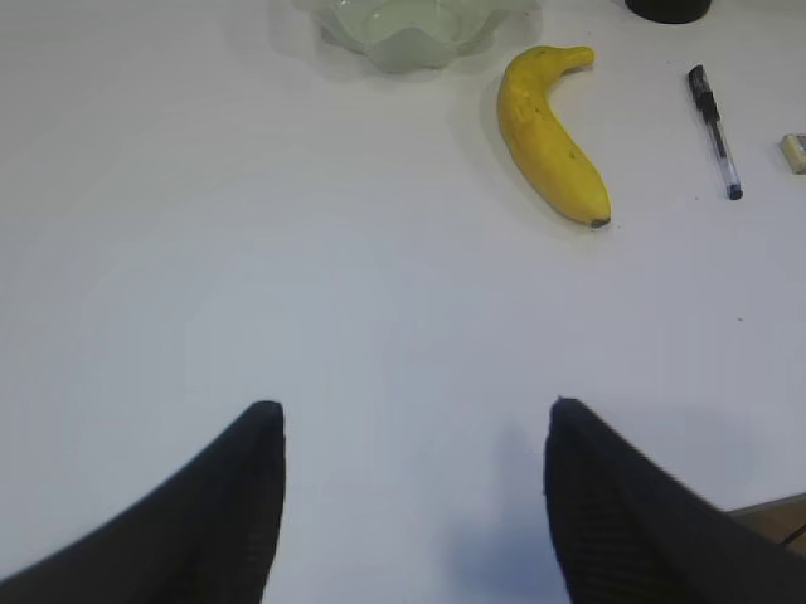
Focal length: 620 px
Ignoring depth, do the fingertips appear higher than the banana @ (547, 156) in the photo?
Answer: No.
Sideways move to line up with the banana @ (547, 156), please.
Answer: 9.6 cm to the right.
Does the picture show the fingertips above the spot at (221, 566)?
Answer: Yes.
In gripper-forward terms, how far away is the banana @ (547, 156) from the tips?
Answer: 33.5 cm.
